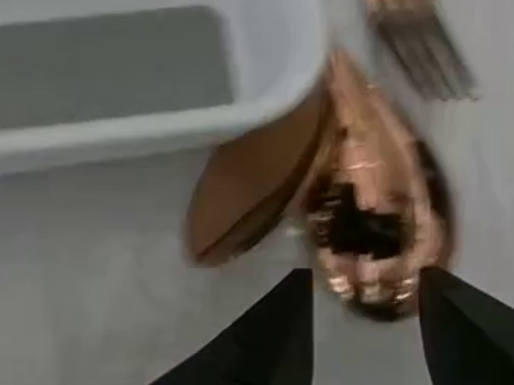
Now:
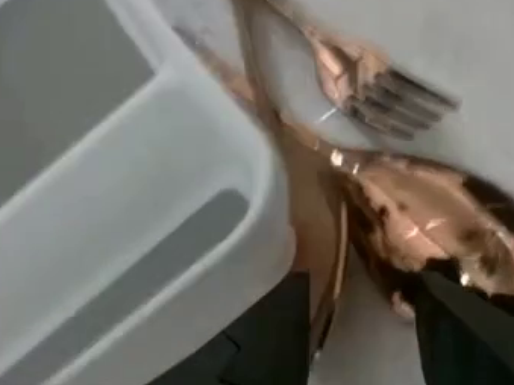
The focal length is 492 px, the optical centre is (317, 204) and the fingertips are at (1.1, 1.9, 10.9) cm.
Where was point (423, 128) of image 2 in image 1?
[430, 92]
